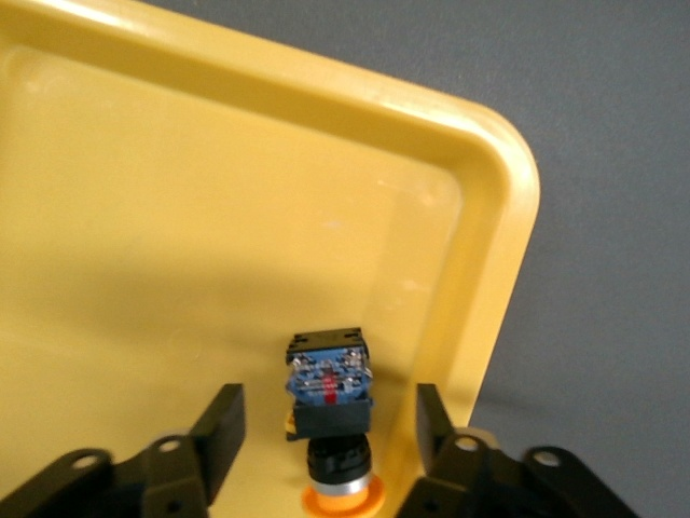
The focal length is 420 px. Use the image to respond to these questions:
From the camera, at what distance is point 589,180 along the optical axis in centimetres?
19.5

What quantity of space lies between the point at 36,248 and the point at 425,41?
20.3cm

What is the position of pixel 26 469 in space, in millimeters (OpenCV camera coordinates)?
(-159, 103, 205)

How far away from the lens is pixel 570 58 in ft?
0.619

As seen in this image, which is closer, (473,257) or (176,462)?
(176,462)

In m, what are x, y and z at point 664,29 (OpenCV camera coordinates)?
(0.143, -0.104, 0.188)

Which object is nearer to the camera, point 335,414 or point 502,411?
point 335,414

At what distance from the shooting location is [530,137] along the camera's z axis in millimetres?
192

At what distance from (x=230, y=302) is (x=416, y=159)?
0.110 metres

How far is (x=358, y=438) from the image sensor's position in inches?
7.10

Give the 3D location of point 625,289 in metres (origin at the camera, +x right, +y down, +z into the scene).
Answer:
(0.135, 0.014, 0.201)

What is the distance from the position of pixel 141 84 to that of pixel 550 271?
0.208m

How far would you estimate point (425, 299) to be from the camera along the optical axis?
200 millimetres

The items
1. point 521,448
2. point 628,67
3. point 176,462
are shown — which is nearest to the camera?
point 176,462

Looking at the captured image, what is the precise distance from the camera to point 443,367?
0.183 meters

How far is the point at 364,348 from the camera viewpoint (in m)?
0.179

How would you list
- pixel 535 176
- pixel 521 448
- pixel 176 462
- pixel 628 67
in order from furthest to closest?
pixel 521 448, pixel 628 67, pixel 535 176, pixel 176 462

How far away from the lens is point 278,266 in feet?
0.645

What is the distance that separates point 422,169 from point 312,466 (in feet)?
0.461

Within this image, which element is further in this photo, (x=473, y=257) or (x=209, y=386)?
(x=209, y=386)

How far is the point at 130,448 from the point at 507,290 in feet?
0.637

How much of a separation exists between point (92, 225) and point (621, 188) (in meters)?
0.249

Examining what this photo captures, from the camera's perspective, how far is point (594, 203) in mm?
196
